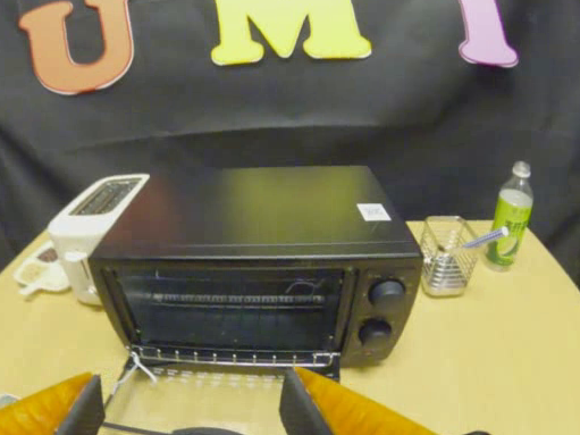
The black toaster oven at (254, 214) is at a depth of 38 centimetres.
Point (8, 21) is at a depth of 57 centimetres.
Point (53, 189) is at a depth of 77 centimetres.
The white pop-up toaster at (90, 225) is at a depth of 43 centimetres.
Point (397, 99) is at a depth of 72 centimetres.
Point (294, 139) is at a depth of 76 centimetres.
